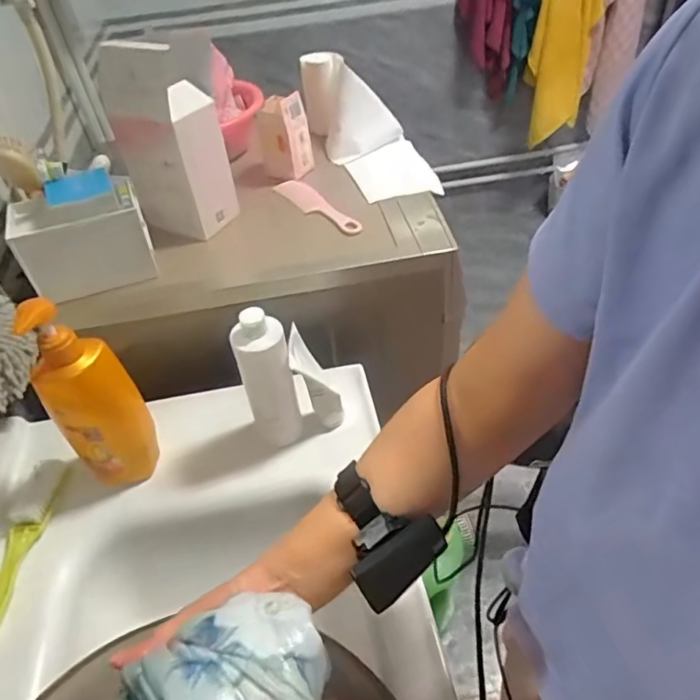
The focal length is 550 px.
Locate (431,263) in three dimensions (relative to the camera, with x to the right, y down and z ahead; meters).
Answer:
(0.116, -0.125, 0.793)

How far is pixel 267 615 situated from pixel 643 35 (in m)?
2.444

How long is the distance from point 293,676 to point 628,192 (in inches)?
12.80

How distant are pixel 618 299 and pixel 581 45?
2.081 metres

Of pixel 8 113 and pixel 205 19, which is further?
pixel 205 19

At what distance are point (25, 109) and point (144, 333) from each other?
57.3 centimetres

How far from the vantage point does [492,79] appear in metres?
1.990

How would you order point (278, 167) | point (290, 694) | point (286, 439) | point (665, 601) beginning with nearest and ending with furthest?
1. point (665, 601)
2. point (290, 694)
3. point (286, 439)
4. point (278, 167)

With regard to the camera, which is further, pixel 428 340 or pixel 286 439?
pixel 428 340

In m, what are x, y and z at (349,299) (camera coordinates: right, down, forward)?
(-0.001, -0.074, 0.802)

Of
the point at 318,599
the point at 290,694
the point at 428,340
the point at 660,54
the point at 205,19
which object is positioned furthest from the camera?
the point at 205,19

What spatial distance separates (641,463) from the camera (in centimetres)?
26.9

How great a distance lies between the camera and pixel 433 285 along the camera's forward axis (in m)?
0.805

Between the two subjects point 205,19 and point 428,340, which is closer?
point 428,340

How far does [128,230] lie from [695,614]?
0.742 metres

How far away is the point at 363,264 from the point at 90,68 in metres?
1.037

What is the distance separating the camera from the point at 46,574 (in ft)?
2.002

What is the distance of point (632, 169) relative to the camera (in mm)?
242

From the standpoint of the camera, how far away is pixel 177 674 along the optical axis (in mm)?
333

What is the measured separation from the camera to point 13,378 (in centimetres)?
69.3

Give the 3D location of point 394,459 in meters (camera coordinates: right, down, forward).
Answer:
(0.034, 0.084, 0.425)

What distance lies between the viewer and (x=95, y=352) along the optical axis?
1.946ft

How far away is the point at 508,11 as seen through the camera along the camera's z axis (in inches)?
72.51
